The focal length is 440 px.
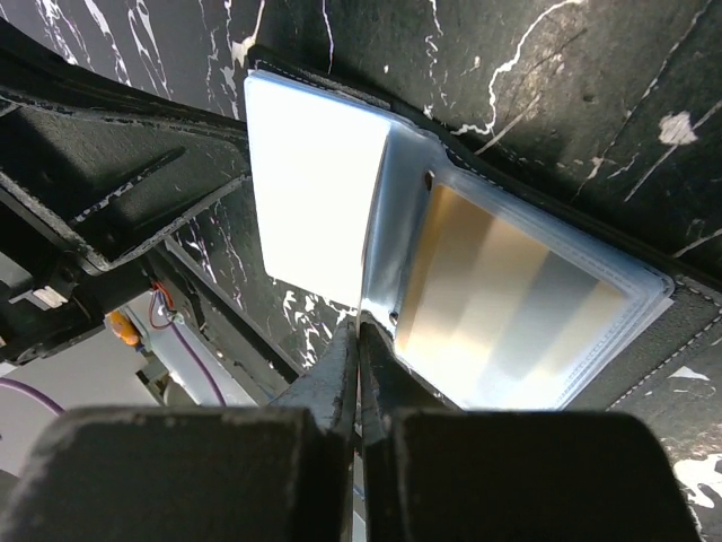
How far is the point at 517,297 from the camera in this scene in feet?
0.384

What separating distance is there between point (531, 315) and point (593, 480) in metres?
0.090

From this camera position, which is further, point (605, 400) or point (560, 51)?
point (605, 400)

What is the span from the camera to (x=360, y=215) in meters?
0.151

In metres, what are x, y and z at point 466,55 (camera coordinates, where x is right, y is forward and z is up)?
(0.025, 0.108, 0.054)

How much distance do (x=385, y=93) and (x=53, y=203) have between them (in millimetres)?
121

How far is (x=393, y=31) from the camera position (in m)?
0.118

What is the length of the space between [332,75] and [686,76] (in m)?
0.098

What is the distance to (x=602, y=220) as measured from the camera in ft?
0.347

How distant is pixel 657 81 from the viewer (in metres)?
0.084

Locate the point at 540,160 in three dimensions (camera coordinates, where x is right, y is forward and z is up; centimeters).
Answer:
(4.3, 10.9, 2.8)

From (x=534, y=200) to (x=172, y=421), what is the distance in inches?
4.02

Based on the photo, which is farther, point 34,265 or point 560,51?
point 34,265

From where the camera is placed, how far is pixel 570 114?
9.8 centimetres

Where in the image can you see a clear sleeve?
[389,215]

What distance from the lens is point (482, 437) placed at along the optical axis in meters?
0.033

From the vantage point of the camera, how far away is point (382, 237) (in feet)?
0.493

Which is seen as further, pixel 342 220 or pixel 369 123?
pixel 342 220
